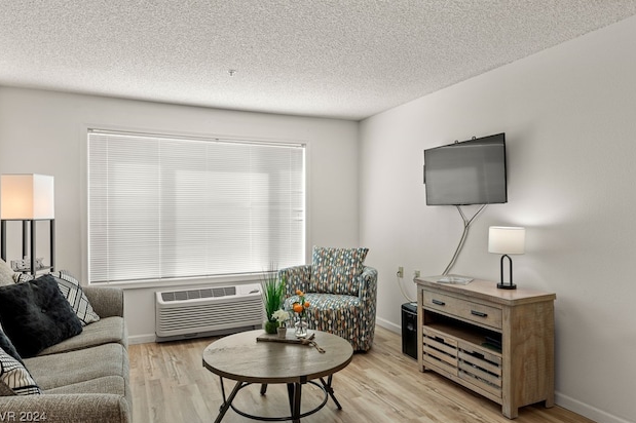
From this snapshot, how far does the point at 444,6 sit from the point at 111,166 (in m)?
3.42

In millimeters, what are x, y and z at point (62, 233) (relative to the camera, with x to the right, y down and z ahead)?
(-2423, 209, 4052)

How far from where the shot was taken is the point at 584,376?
2790 mm

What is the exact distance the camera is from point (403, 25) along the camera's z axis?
8.60ft

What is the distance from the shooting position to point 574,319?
2.85 m

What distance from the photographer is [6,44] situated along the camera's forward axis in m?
2.89

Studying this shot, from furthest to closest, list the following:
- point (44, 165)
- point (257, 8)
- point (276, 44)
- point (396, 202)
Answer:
1. point (396, 202)
2. point (44, 165)
3. point (276, 44)
4. point (257, 8)

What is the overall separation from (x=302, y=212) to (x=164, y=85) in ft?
6.97

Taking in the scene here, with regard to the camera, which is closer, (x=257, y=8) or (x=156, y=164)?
(x=257, y=8)

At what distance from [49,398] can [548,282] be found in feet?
9.75

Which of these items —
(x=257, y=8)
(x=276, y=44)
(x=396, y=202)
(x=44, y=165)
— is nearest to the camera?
(x=257, y=8)

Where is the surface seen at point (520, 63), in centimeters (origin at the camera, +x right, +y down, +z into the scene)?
(153, -112, 323)

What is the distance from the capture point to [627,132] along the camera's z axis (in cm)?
256

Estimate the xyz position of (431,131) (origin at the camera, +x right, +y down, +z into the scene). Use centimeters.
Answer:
(110, -77, 416)

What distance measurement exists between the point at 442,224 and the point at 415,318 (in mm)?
914

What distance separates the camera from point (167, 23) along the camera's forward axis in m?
2.57

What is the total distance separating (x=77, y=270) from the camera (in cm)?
411

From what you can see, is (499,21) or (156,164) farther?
(156,164)

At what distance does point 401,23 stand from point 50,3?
198 centimetres

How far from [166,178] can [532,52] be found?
353 cm

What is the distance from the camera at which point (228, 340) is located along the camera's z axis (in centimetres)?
283

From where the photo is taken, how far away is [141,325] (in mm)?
4344

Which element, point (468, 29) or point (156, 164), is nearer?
point (468, 29)
